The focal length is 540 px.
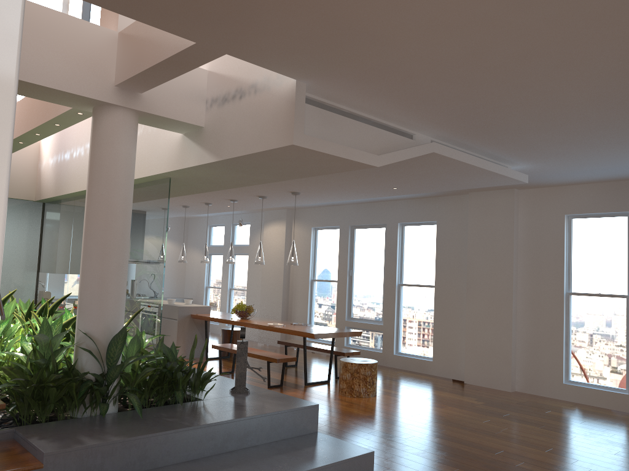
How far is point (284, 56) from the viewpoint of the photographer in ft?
10.7

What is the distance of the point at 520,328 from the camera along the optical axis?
7258 millimetres

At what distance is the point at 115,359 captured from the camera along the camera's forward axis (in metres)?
3.82

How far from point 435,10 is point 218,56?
1352 mm

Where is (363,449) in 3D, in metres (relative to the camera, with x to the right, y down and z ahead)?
(0.36, 1.57, 3.98)

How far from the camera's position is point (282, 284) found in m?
10.7

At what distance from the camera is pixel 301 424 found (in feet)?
14.0

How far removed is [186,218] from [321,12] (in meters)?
11.4

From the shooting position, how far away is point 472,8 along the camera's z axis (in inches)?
102

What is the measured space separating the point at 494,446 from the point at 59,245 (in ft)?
18.6

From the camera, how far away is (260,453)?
379 cm

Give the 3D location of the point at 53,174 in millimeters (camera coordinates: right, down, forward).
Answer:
(-3373, -791, 7046)

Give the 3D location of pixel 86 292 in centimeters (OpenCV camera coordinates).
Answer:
(-162, 40, 387)

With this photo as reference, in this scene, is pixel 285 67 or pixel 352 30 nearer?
pixel 352 30

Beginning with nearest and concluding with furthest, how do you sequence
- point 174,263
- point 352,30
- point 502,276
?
1. point 352,30
2. point 502,276
3. point 174,263

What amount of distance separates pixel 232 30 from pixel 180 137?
6.33ft

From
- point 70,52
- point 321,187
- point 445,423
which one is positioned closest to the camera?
point 70,52

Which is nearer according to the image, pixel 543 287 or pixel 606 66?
pixel 606 66

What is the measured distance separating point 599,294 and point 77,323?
587 cm

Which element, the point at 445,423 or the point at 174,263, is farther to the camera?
the point at 174,263

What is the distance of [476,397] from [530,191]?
2.81m

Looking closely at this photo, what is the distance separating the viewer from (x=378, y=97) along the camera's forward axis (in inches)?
154

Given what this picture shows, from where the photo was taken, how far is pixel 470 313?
768cm
